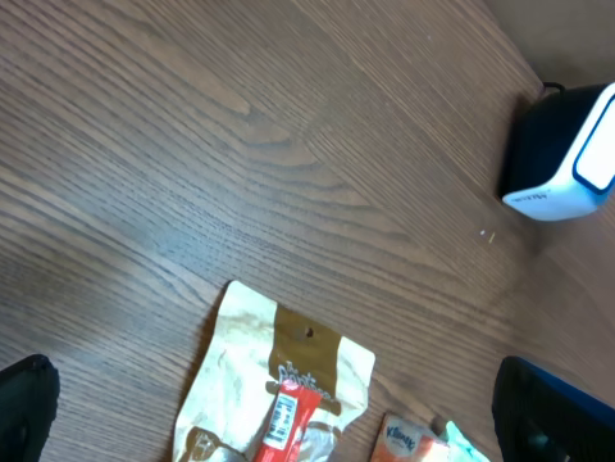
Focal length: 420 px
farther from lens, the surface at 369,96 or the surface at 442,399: surface at 442,399
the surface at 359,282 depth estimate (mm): 350
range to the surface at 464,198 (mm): 423
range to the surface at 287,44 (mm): 309
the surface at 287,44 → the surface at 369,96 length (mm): 84
